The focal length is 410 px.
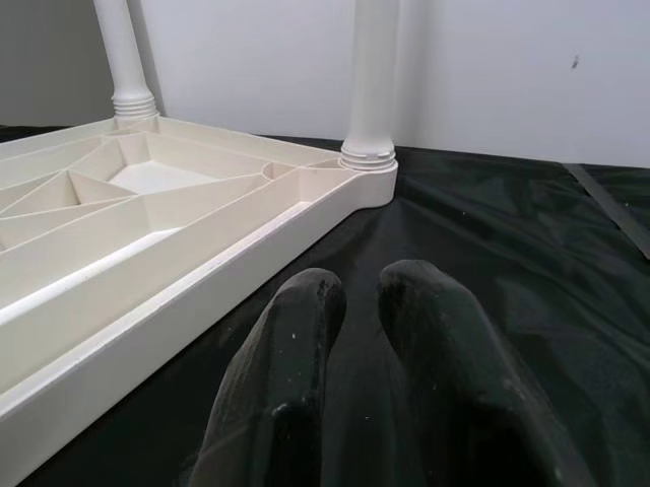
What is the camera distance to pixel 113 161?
0.388m

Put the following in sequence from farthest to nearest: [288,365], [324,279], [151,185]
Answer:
1. [151,185]
2. [324,279]
3. [288,365]

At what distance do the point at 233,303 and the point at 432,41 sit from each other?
36.8cm

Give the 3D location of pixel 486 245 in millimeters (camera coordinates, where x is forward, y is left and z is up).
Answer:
(273, -107, -4)

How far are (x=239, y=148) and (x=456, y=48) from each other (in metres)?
0.262

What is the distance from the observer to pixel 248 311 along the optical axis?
223mm

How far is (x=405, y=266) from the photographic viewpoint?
0.293 feet

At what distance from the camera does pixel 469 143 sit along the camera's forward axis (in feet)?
1.570

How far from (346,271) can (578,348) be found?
12.7cm

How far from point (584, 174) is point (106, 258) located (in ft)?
1.396

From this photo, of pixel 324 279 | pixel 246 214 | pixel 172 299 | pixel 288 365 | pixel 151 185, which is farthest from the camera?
pixel 151 185

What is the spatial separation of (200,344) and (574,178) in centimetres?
37.3

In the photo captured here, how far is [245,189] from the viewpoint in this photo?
315mm

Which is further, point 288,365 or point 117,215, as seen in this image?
point 117,215

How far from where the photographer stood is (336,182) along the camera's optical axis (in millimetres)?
305

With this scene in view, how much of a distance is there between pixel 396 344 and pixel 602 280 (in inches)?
8.15

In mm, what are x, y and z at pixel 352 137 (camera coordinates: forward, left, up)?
(305, -21, 75)

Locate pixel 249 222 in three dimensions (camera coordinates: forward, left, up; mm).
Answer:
(267, 49, 11)

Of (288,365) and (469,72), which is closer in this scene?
(288,365)

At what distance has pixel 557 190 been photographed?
365 mm

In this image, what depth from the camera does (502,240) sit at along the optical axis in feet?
0.911

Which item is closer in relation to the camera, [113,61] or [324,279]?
[324,279]

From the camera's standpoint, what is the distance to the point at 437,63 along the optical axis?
449mm
